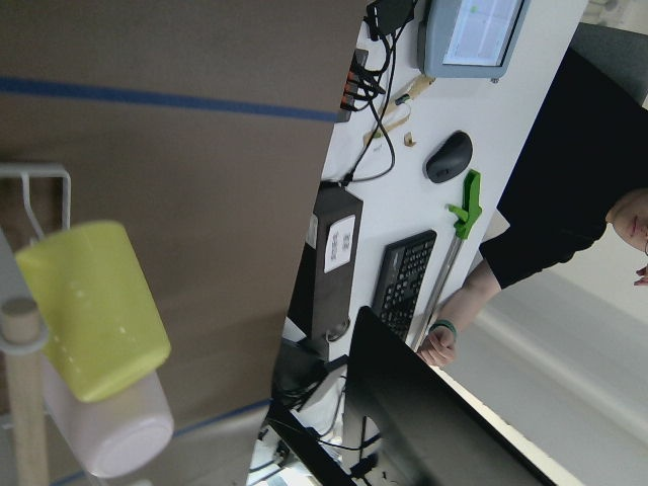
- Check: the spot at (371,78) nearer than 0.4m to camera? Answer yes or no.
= No.
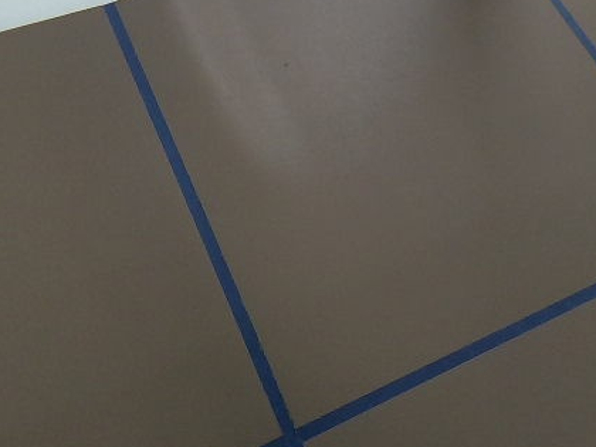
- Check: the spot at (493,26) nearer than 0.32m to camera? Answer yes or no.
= No.
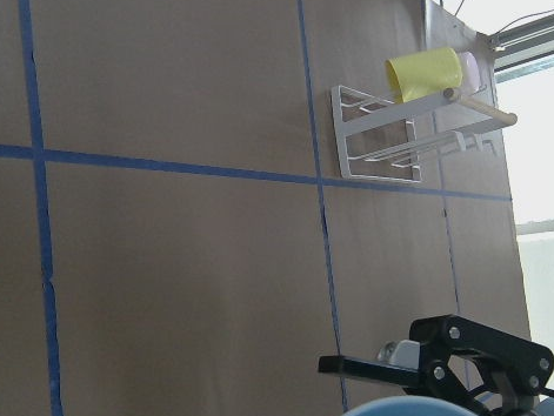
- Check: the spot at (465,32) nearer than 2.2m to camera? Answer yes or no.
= Yes.
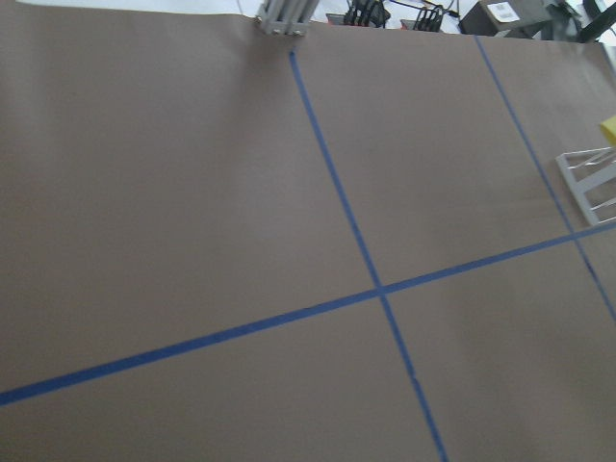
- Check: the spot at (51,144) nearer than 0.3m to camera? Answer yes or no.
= No.
